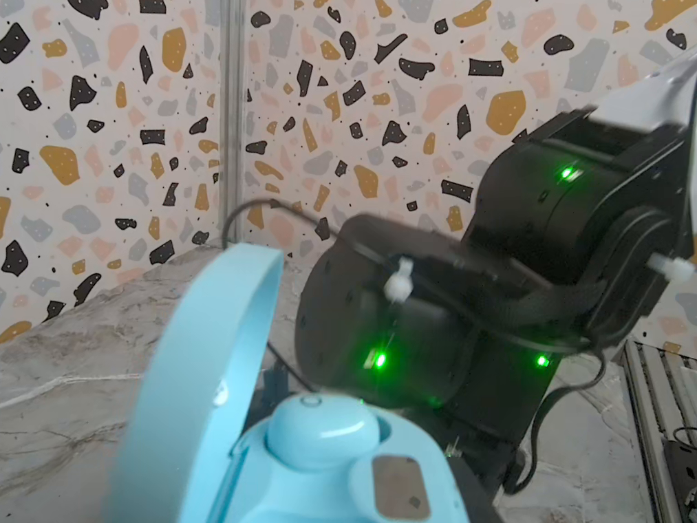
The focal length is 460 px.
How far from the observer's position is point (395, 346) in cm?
17.8

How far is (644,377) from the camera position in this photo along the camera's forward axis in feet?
2.170

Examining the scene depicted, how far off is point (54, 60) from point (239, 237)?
1.565 feet

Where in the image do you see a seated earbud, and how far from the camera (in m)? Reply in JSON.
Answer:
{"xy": [321, 438], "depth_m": 0.084}

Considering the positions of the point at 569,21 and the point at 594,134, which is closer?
the point at 594,134

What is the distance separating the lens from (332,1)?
2.388 feet

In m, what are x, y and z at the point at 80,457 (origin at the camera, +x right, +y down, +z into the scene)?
(-0.248, 0.167, 0.435)

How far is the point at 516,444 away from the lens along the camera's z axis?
0.223 meters

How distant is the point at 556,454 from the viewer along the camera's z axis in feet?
1.690

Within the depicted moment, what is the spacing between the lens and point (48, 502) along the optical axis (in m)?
0.392

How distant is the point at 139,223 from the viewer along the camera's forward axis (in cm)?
74.2

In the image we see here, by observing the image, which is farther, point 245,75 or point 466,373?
point 245,75

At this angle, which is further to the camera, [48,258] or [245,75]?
[245,75]

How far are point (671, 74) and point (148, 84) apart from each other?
0.669 metres

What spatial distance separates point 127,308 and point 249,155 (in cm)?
36.7

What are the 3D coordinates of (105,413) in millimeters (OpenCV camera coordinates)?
(-252, 145, 484)

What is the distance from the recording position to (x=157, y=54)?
0.676m

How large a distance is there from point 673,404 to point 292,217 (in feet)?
2.134
